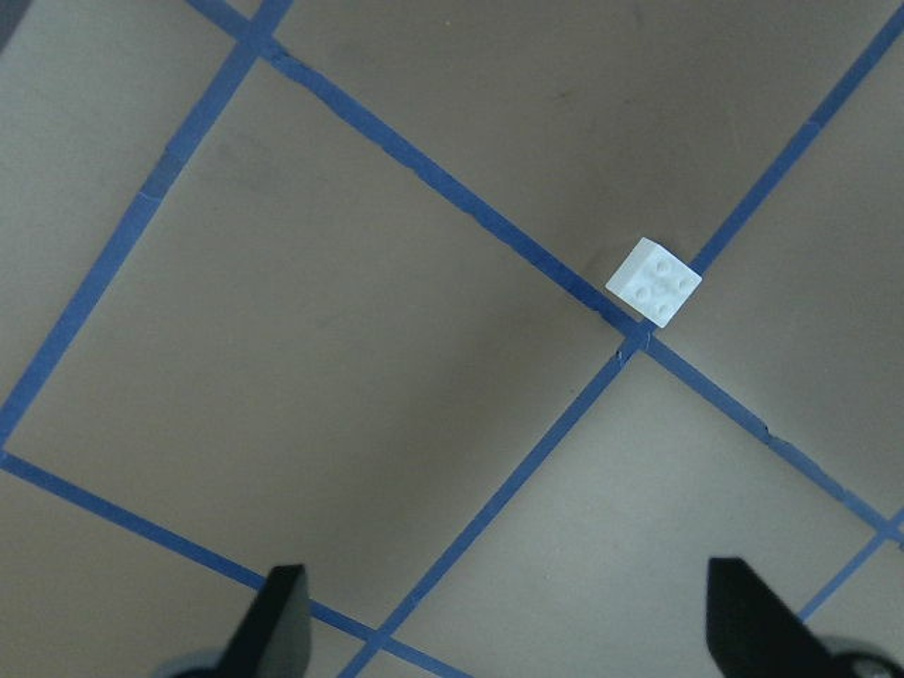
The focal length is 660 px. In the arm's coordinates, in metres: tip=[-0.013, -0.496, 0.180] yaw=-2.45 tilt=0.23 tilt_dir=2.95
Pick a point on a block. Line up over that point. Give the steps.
Block: at (651, 281)
Spot straight below the gripper: (424, 350)
Error right in the image ~ 0.112 m
Error up in the image ~ 0.035 m
Image right, in the arm's axes = (cos(yaw), sin(yaw)) = (cos(-2.45), sin(-2.45)) = (-0.770, -0.638)
Image up, in the arm's axes = (-sin(yaw), cos(yaw)) = (0.638, -0.770)
Move = error right * image right + error up * image up = 0.112 * (-0.770, -0.638) + 0.035 * (0.638, -0.770) = (-0.064, -0.098) m
New position = tip + move = (-0.013, -0.496) + (-0.064, -0.098) = (-0.077, -0.594) m
Length of the move = sqrt((-0.064)**2 + (-0.098)**2) = 0.117 m
Lined up before moving (within 0.02 m)? 0.117 >= 0.02, so no
